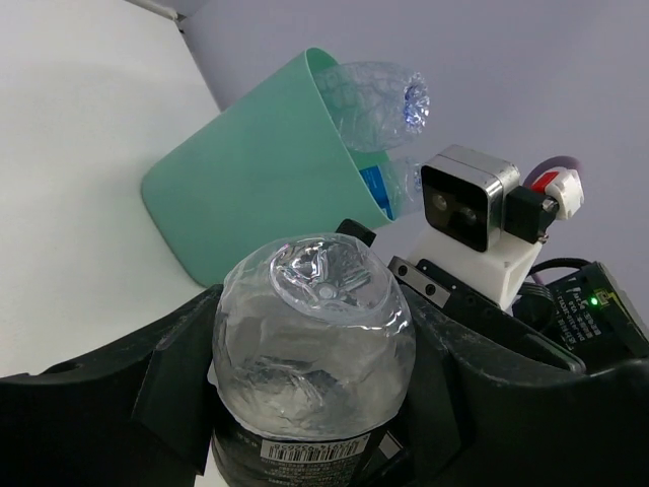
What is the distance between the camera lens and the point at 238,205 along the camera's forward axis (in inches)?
17.34

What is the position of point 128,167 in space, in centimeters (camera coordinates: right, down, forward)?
(-24.4, -10.0, 48.3)

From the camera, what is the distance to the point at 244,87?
0.783 meters

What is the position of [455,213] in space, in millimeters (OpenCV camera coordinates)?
(66, -18, 203)

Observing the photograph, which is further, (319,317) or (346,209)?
(346,209)

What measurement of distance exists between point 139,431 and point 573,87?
73.6cm

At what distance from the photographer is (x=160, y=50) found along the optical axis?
653 millimetres

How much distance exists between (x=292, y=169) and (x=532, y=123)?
45.6 centimetres

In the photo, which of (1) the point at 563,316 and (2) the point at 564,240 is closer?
(1) the point at 563,316

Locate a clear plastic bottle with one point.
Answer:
[313, 345]

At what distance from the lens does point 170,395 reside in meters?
0.093

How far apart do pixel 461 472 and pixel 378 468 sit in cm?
7.4

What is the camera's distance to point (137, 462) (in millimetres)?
77

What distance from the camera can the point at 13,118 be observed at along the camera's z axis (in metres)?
0.377

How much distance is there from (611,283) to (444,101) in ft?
1.798

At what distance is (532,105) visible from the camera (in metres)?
0.633

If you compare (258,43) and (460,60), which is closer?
(460,60)

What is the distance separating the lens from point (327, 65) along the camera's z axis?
1.634 ft
